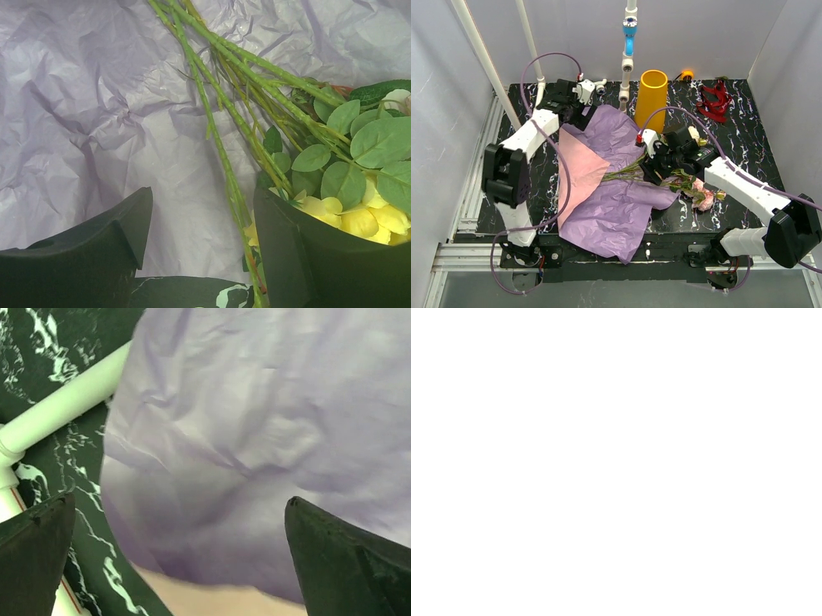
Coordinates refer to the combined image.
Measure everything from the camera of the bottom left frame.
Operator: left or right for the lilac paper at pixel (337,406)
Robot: That's right.
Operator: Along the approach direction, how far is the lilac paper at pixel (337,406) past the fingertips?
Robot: The lilac paper at pixel (337,406): 0.075m.
